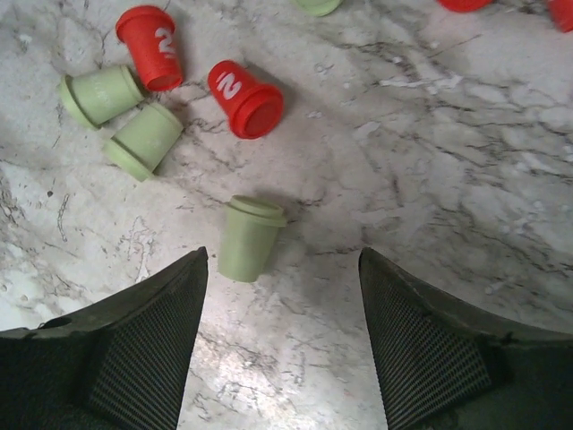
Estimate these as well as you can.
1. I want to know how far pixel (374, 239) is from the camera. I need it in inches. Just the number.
8.1
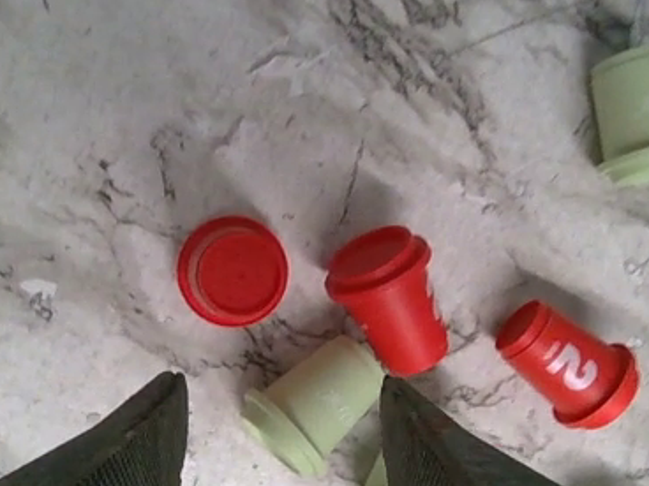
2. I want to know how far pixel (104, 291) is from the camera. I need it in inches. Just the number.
8.8
